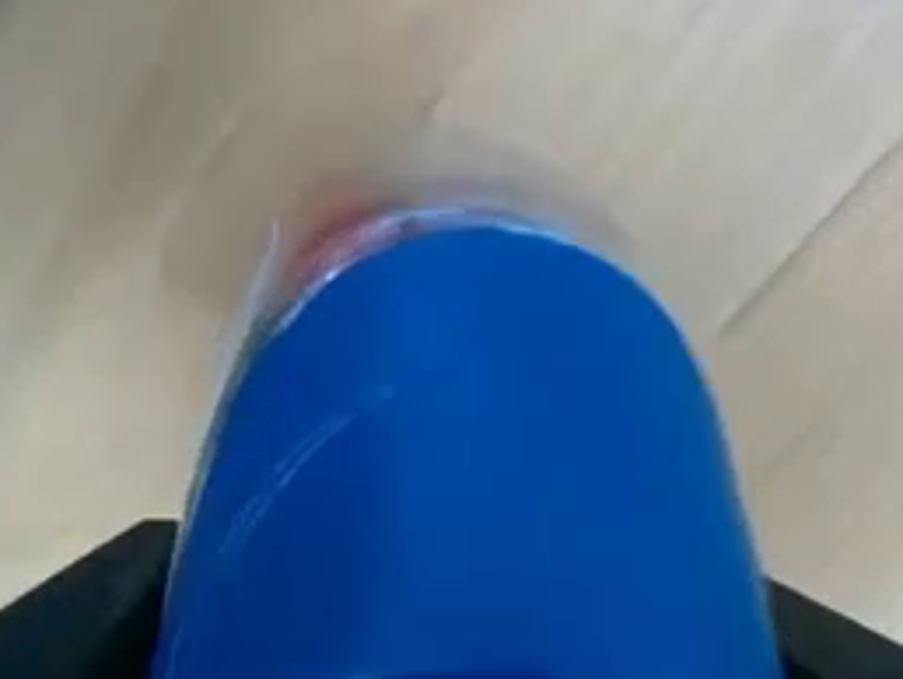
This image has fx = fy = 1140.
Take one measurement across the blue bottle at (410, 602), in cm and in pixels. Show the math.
Actual size ≈ 3.9 cm
Opposite edges: (169, 602), (761, 602)
Size in pixels = 761 − 169 = 592 px
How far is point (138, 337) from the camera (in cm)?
14.5
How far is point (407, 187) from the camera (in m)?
0.138
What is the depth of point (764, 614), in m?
0.075
